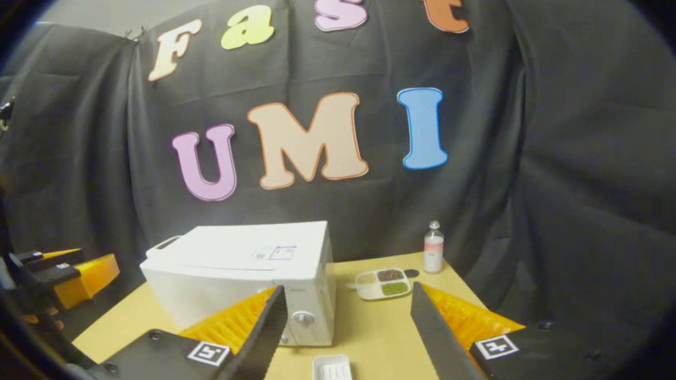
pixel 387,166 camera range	78 cm
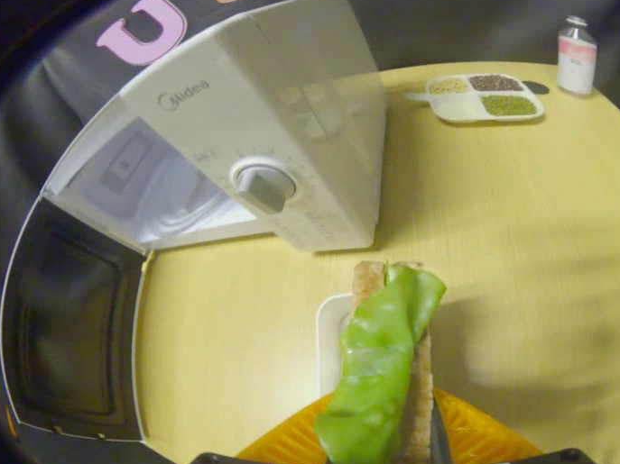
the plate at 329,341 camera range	20 cm
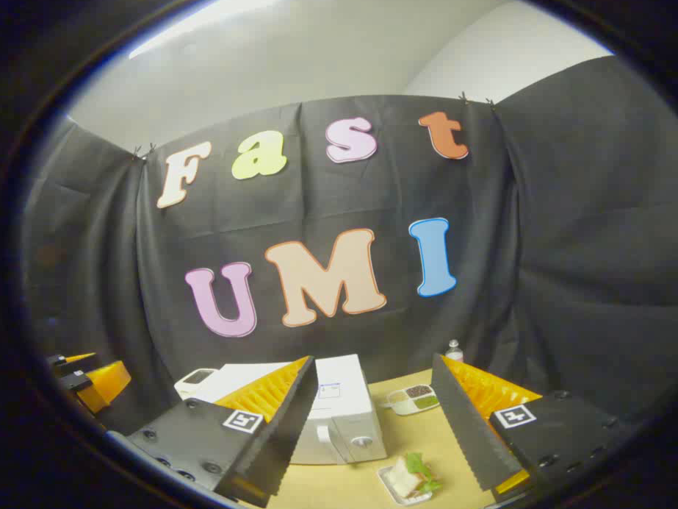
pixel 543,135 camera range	53 cm
